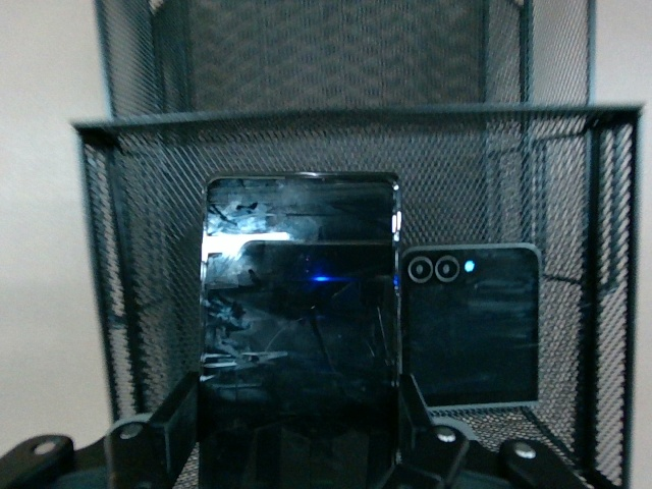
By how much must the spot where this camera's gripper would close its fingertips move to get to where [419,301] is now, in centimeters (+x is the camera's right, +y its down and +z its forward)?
(5.4, -3.3, 2.5)

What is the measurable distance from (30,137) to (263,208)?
273 millimetres

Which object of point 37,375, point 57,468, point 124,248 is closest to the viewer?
point 57,468

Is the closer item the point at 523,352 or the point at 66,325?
the point at 523,352

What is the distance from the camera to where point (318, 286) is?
14.0 centimetres

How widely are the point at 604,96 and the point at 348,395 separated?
34.5 cm

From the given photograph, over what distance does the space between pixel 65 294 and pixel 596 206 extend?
1.230ft

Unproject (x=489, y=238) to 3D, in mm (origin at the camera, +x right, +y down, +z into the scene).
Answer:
(133, -6, 325)

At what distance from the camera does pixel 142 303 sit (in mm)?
204

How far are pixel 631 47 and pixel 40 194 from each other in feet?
1.626

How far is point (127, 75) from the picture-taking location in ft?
0.675

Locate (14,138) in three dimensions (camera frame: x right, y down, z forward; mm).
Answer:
(-243, -84, 302)

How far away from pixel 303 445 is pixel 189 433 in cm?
3.9

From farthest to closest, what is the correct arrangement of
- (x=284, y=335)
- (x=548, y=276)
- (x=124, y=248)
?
(x=548, y=276) → (x=124, y=248) → (x=284, y=335)

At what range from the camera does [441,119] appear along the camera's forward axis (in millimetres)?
174

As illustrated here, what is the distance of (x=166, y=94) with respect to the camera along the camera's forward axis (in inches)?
10.38

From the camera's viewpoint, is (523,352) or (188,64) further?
(188,64)

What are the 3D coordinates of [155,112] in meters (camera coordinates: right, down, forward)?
(-0.107, -0.082, 0.241)

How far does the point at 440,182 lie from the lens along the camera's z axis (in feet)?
1.052

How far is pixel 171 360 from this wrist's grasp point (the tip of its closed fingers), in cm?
11.4

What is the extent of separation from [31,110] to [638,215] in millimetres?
404

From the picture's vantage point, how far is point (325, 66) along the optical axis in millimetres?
309

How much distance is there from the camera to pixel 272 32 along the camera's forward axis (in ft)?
0.996

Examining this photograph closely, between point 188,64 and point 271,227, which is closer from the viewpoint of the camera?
point 271,227

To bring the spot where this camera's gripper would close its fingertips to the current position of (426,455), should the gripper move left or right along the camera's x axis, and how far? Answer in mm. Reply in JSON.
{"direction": "right", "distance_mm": 36}

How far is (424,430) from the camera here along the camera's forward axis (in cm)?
11.2

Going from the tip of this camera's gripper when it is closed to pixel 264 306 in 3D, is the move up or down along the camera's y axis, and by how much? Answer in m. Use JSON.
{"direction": "up", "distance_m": 0.039}
